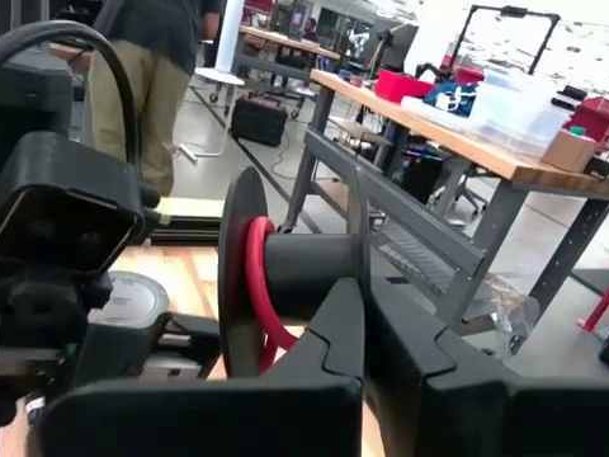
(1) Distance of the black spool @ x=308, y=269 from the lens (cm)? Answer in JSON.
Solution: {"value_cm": 12.1}
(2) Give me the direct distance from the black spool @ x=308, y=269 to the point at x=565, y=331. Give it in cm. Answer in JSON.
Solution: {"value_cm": 278.0}
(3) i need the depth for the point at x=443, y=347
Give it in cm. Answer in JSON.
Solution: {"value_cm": 6.7}
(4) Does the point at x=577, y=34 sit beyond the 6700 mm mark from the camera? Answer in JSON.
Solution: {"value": false}
